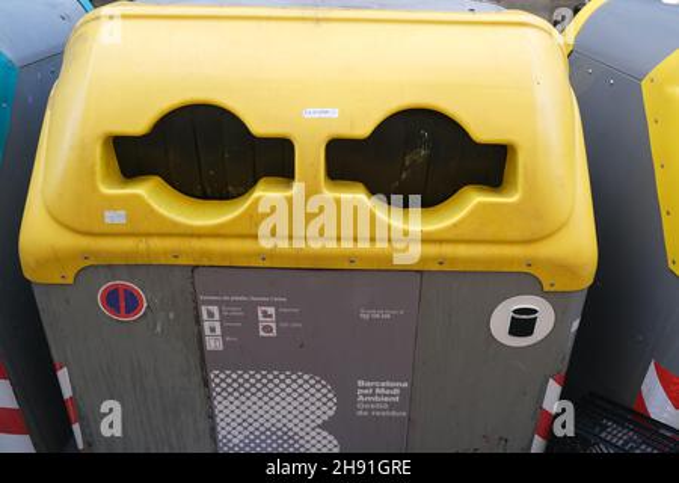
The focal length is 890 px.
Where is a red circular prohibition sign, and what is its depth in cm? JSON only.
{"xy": [122, 301], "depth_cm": 261.9}
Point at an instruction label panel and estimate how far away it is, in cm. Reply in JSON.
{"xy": [308, 356], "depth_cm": 270.6}
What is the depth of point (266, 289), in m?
2.59
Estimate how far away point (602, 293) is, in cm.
310.1
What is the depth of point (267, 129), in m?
2.45
